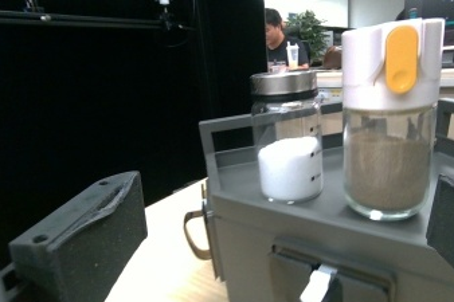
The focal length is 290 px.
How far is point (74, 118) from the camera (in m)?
1.123
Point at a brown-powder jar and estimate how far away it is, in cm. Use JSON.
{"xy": [391, 117], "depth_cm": 17.7}
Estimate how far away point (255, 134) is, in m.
0.246
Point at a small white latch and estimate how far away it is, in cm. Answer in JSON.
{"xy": [319, 287], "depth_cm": 17.4}
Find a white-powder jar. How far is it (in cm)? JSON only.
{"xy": [289, 138], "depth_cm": 23.0}
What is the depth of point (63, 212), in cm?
6.8
